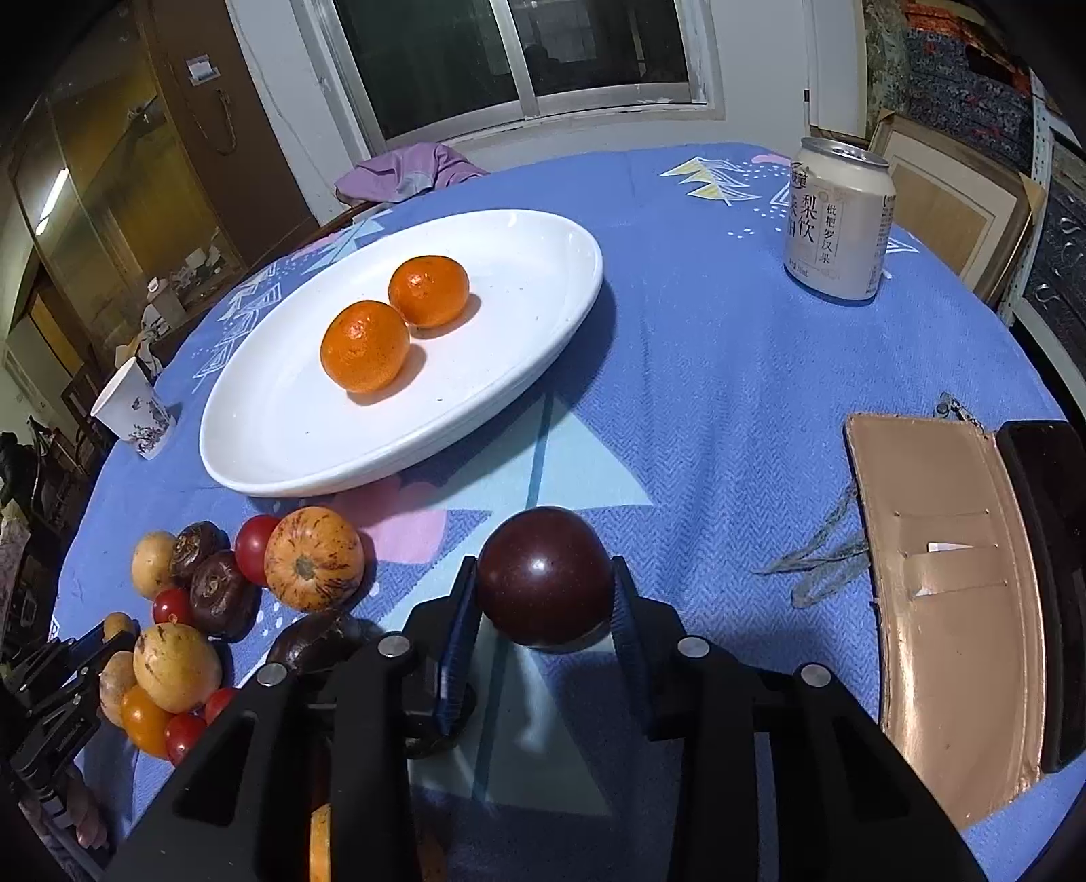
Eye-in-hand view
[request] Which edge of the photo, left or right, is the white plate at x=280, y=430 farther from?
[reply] Right
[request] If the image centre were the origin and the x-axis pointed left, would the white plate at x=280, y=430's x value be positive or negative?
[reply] Positive
